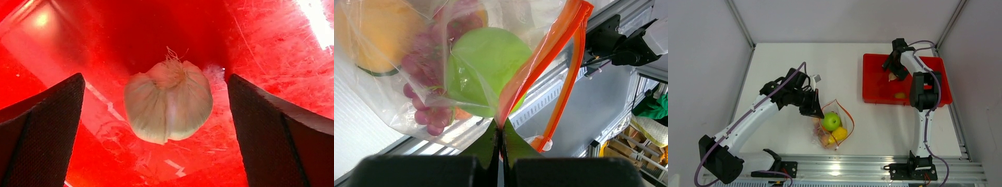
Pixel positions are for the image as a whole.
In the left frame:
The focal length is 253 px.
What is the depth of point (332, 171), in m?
0.061
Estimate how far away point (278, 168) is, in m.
0.088
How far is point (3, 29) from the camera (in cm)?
14.6
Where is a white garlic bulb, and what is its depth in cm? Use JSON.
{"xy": [168, 100], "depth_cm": 13.1}
